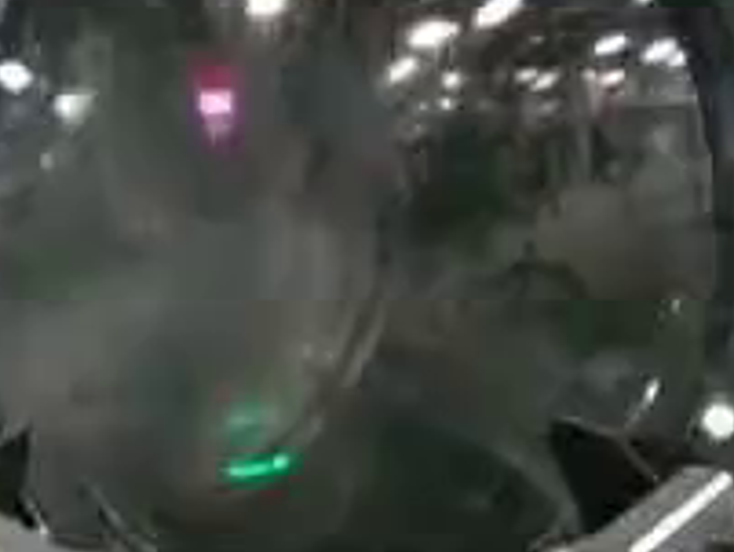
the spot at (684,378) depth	60 cm.
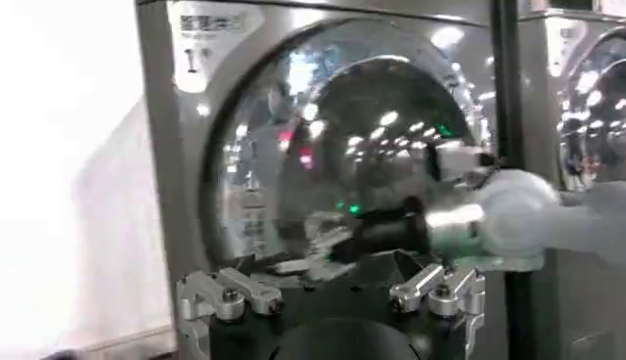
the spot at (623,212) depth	27 cm.
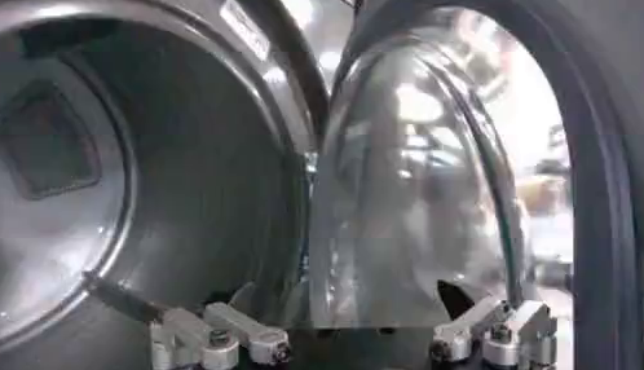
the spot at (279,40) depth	51 cm.
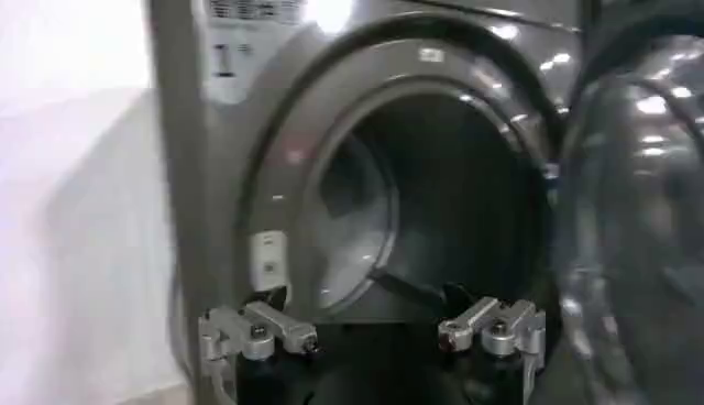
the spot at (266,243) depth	39 cm.
